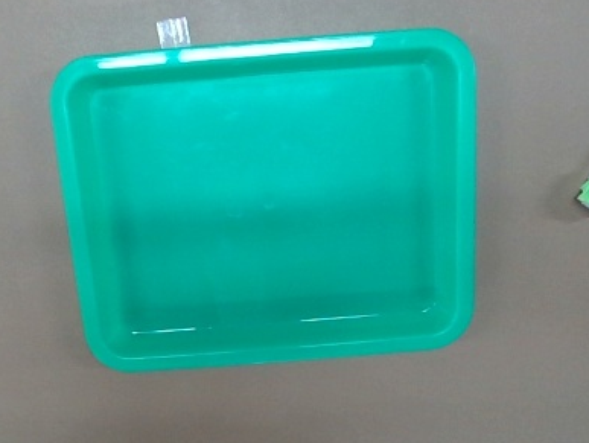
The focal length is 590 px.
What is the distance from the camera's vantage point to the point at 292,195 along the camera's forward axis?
508mm

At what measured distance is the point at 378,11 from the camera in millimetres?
478

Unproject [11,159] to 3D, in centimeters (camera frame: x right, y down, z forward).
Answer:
(-23.8, -5.3, 47.8)

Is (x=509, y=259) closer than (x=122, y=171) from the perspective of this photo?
No

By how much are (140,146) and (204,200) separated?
0.228 feet

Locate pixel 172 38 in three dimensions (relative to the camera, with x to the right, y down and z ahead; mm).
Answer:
(-98, -146, 468)

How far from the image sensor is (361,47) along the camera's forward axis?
18.30 inches

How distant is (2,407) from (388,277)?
38.1 centimetres

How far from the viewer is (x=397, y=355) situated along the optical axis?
0.551 metres

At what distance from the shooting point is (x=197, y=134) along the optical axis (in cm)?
48.8

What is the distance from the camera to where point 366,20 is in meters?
0.479

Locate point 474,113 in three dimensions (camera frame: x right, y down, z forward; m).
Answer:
(0.140, -0.085, 0.480)

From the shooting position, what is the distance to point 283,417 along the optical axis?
55.7 cm

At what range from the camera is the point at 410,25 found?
48.3cm

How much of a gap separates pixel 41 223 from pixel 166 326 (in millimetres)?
143

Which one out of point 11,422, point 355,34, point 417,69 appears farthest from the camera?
point 11,422

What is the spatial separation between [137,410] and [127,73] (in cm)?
30.7

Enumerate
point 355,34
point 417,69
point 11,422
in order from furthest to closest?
1. point 11,422
2. point 417,69
3. point 355,34

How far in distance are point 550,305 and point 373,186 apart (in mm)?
199

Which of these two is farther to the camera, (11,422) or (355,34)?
(11,422)

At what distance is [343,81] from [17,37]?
0.867ft

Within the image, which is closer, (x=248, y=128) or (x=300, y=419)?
(x=248, y=128)

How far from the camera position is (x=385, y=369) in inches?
21.77
